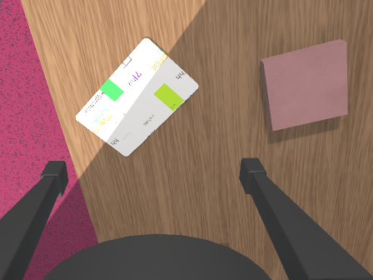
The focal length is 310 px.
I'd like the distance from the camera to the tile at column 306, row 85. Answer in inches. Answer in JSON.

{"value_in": 9}

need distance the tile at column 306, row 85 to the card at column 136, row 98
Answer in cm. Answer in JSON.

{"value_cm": 12}

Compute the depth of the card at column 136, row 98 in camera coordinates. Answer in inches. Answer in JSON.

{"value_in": 9}

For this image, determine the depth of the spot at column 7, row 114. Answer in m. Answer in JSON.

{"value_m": 0.24}

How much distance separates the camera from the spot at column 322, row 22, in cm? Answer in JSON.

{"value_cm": 22}

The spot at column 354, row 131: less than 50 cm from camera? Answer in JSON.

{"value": true}

